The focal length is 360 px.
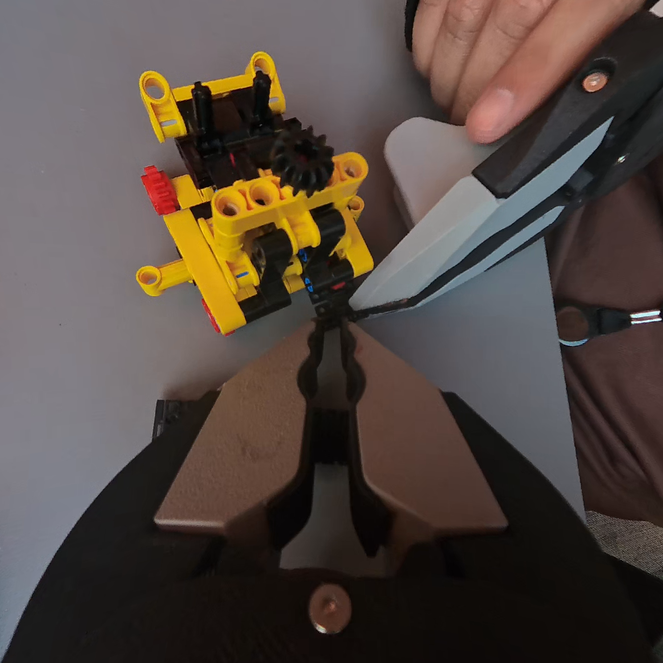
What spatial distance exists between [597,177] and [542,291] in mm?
69

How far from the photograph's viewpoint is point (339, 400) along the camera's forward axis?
0.501ft

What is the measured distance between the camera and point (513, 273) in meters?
0.202

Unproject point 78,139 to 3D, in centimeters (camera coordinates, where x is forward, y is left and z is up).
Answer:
(14.0, 9.4, 7.0)

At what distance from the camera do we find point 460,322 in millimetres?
183

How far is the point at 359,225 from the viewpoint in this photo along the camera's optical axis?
17.5 cm

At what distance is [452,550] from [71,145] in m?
0.176

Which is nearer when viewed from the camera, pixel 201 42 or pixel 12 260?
pixel 12 260

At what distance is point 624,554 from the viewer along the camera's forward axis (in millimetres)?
1151

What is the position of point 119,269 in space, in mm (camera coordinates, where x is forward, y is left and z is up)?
(135, 78, 22)

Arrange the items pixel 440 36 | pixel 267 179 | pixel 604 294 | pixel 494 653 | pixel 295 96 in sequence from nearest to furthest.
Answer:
pixel 494 653, pixel 267 179, pixel 440 36, pixel 295 96, pixel 604 294

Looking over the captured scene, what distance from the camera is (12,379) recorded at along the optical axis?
0.117 meters

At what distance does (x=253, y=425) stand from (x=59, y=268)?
0.326 feet

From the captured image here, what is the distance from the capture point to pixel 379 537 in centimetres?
7.0

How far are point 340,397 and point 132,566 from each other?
10.5 cm

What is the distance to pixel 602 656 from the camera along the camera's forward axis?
45mm

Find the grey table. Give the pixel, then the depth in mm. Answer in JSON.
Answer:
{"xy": [22, 115], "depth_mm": 135}

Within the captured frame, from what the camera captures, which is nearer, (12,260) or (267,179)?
(267,179)
